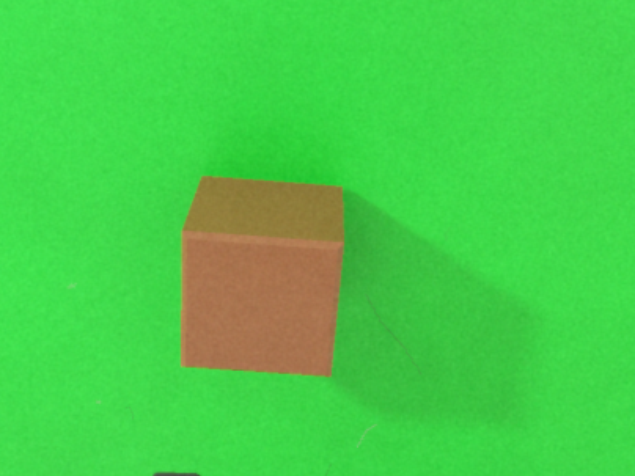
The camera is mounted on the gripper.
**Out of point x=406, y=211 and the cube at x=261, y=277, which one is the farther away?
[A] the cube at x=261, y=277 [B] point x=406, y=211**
[B]

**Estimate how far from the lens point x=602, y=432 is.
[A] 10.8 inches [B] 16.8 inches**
[A]

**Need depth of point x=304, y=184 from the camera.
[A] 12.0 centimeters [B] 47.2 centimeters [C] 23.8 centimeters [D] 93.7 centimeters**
[C]

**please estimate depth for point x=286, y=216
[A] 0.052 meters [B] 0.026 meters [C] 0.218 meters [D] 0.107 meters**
[C]

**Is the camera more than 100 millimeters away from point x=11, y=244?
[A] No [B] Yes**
[B]

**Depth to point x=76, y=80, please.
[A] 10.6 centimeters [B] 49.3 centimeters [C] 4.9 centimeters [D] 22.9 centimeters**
[D]

